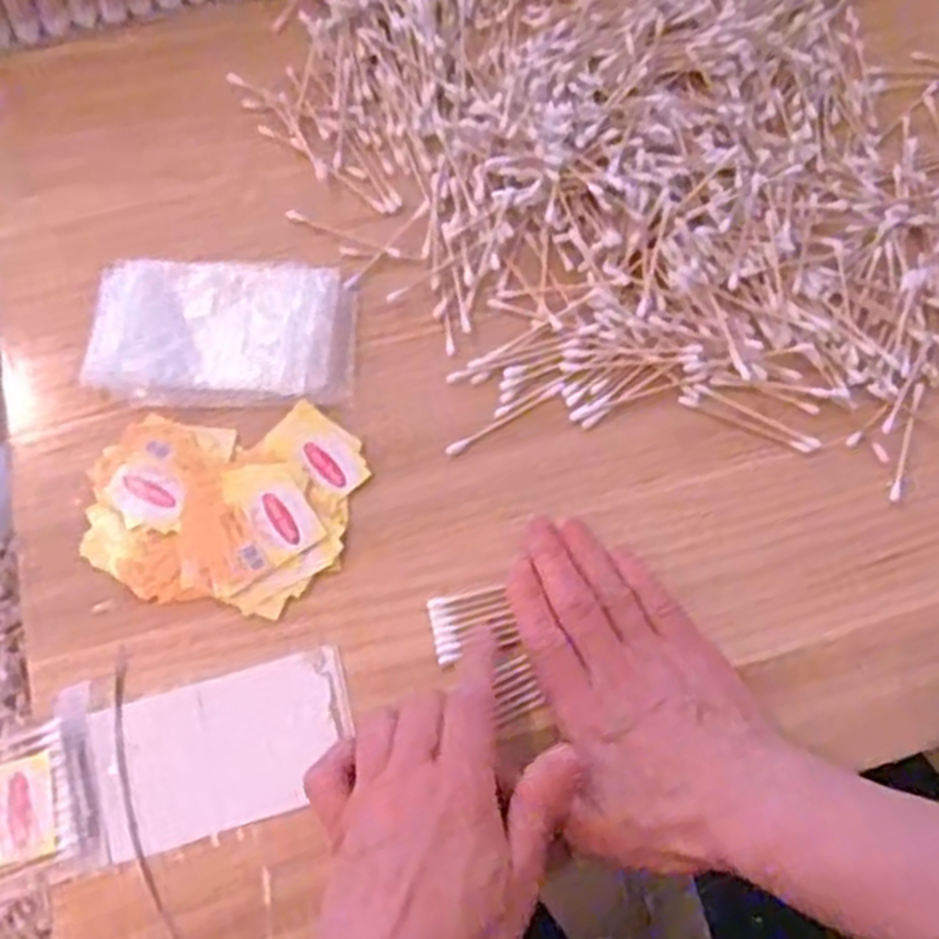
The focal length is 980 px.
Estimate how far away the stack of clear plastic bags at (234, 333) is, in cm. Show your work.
Edges: (90, 331), (354, 338)
Actual size ≈ 13.2 cm
Apparent size = √((354 - 90)² + (338 - 331)²) = 264 px
Distance = focal length · actual size / apparent size = 980 · 13.2 / 264 = 49.0 cm
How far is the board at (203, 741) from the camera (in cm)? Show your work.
Edges: (96, 788), (351, 715)
Actual size ≈ 11.3 cm
Apparent size = √((351 - 96)² + (788 - 715)²) = 265 px
Distance = focal length · actual size / apparent size = 980 · 11.3 / 265 = 41.8 cm
